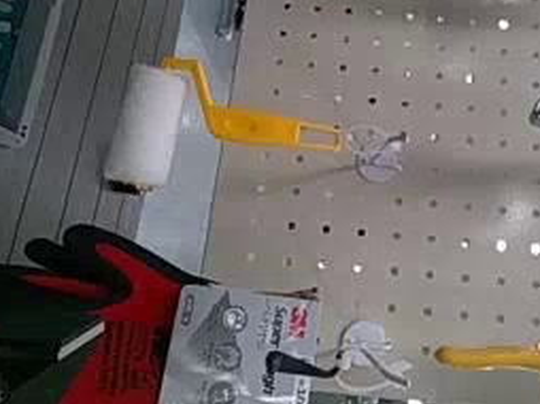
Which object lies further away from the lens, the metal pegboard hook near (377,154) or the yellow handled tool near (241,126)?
the metal pegboard hook
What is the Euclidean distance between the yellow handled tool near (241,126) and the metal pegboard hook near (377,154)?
127 mm
